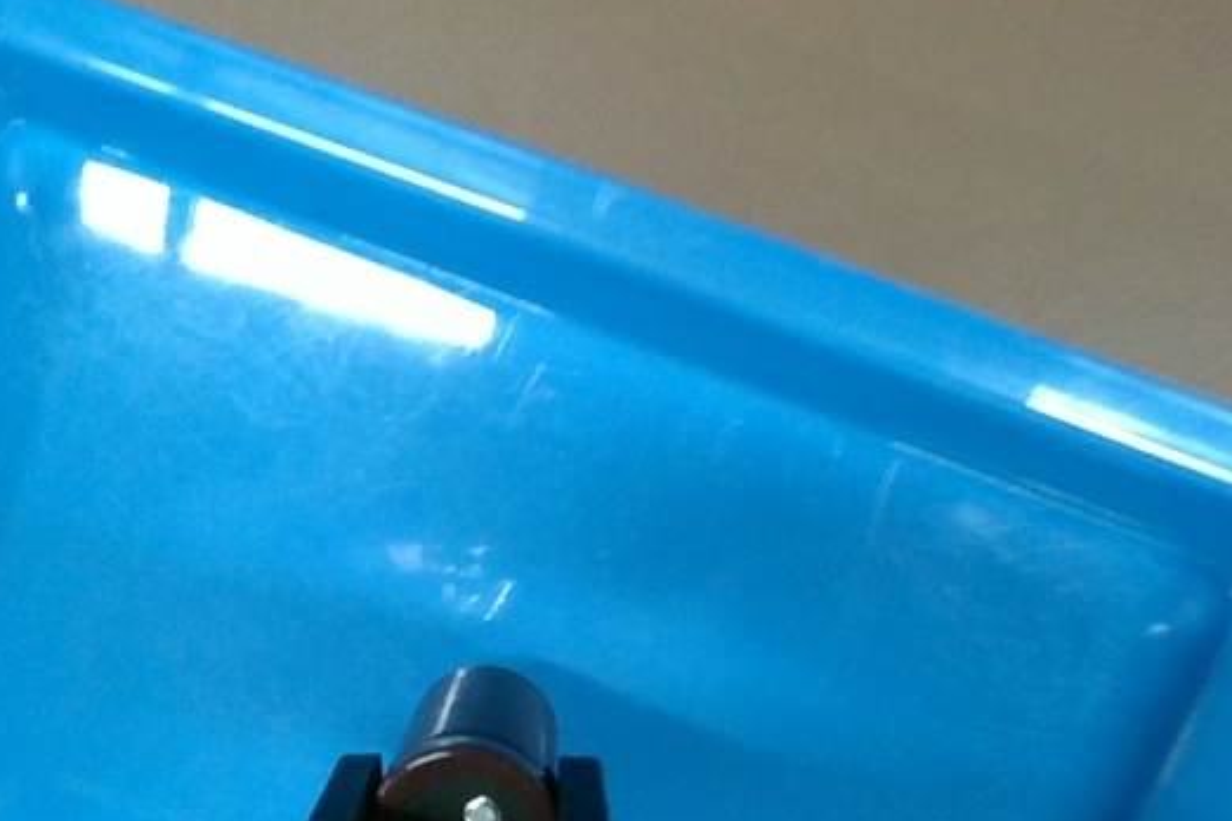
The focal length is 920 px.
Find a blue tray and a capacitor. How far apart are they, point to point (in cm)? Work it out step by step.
Blue tray: pixel (225, 395), depth ~ 20.0 cm
Capacitor: pixel (466, 817), depth ~ 15.2 cm
Gap across the image ~ 9.4 cm
Depth gap = 20.0 - 15.2 = 4.8 cm
Straight-line distance = sqrt(gap across the image**2 + depth gap**2) = sqrt(9.4**2 + 4.8**2) = 10.6 cm
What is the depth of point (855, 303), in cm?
16.0
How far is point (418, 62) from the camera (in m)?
0.189
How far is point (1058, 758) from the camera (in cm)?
19.5
